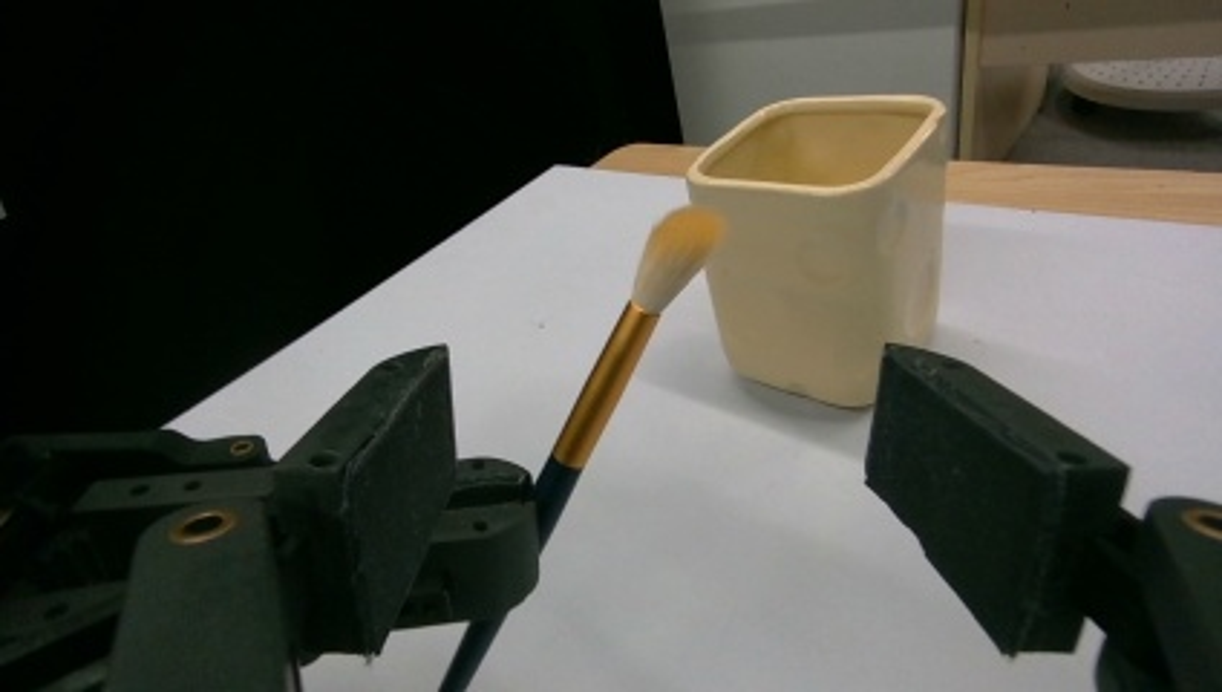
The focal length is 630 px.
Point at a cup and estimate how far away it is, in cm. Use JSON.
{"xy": [851, 209], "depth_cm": 20.7}
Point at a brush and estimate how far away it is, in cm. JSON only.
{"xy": [684, 237], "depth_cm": 10.6}
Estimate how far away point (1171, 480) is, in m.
0.21
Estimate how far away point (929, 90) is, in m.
1.28
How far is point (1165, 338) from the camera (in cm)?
25.7
